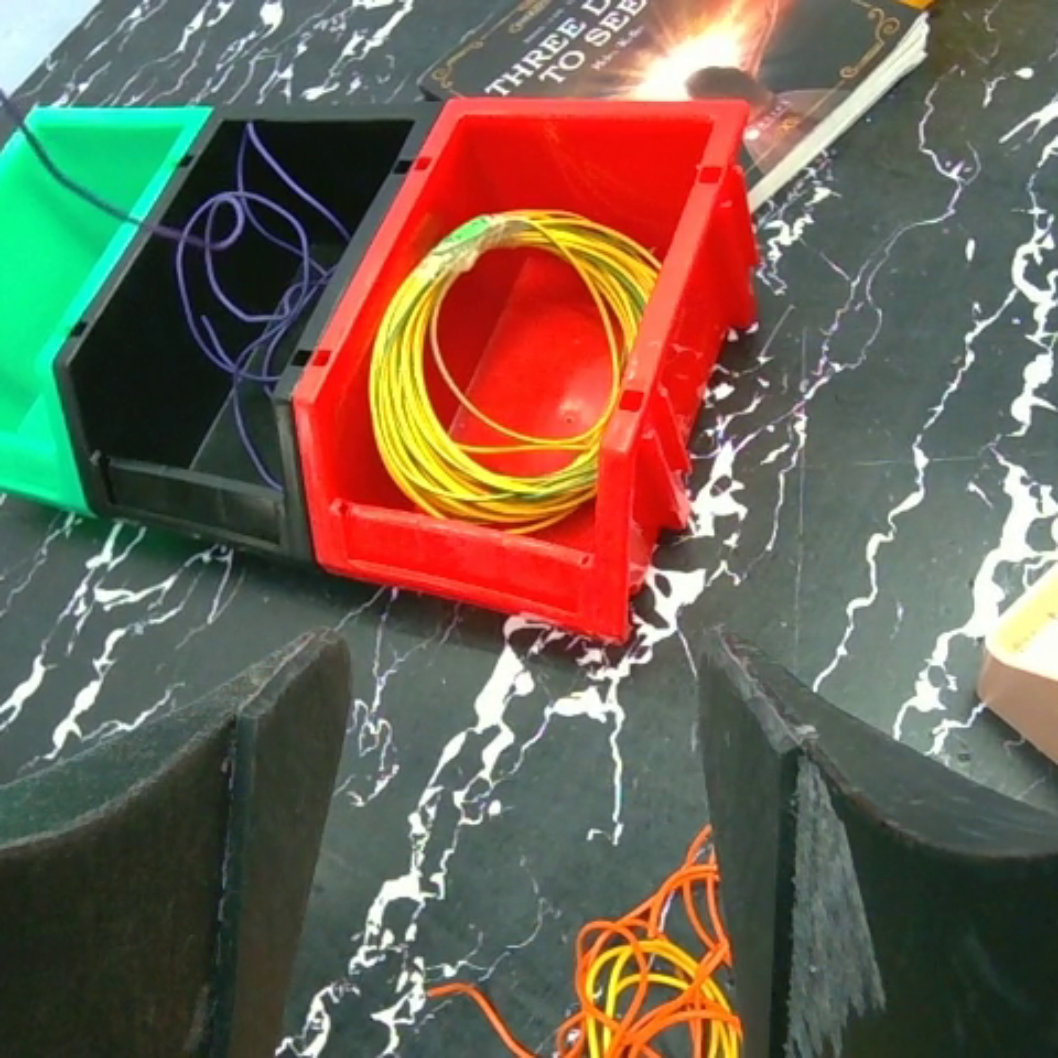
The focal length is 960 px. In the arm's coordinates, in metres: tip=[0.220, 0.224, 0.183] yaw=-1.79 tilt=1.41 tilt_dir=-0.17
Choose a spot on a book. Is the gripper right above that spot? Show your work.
Book: at (807, 56)
Going straight down, the gripper lands at: (717, 864)
Error right in the picture ≈ 0.077 m
Error up in the picture ≈ 0.327 m
Picture right, in the arm's axes = (cos(yaw), sin(yaw)) = (cos(-1.79), sin(-1.79)) = (-0.217, -0.976)
Picture up, in the arm's axes = (-sin(yaw), cos(yaw)) = (0.976, -0.217)
Move = error right × picture right + error up × picture up = 0.077 × (-0.217, -0.976) + 0.327 × (0.976, -0.217) = (0.302, -0.146) m
Goal = tip + move = (0.220, 0.224) + (0.302, -0.146) = (0.522, 0.078) m
Length of the move = √(0.302² + (-0.146)²) = 0.335 m
Lined up (within 0.02 m)? 0.335 ≥ 0.02, so no
